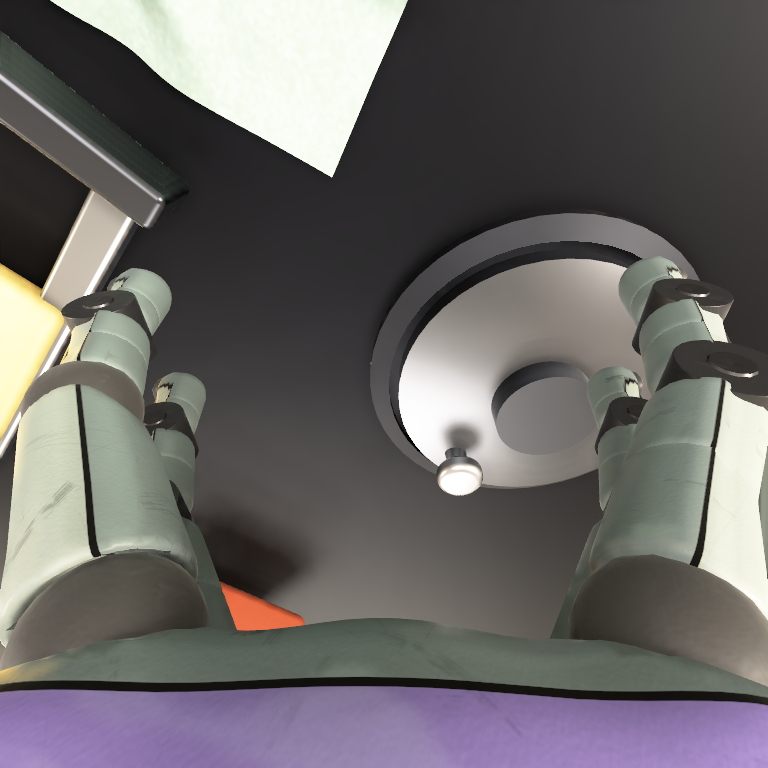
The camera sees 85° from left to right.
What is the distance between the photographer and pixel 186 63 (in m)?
0.148

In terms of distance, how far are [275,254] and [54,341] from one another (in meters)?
0.114

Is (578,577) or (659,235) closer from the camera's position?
(578,577)

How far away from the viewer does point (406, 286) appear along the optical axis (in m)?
0.194

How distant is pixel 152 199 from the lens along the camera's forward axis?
0.462ft

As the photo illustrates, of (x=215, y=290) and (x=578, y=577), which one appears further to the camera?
(x=215, y=290)

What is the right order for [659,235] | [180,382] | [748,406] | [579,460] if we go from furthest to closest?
[579,460], [659,235], [180,382], [748,406]

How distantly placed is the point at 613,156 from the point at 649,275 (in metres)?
0.087

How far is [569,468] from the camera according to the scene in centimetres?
24.1

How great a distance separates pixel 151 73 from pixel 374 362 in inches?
5.65

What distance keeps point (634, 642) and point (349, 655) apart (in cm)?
2.7

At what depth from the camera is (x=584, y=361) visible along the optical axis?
194 mm

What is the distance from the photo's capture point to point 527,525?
0.307 meters

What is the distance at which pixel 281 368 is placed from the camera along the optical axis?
229 mm

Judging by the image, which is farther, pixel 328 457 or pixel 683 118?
pixel 328 457

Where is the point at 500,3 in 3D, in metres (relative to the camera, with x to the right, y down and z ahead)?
(0.039, -0.127, 0.141)

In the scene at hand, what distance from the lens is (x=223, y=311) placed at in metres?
0.209

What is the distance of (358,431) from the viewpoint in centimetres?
25.5

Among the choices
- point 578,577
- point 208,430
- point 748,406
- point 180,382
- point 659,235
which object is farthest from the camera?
point 208,430

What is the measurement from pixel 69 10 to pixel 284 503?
263mm

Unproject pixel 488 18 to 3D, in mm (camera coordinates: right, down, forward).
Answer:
(35, -124, 143)

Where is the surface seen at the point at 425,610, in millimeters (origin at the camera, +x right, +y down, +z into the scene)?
(38, 206, 384)

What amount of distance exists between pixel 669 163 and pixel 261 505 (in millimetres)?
296
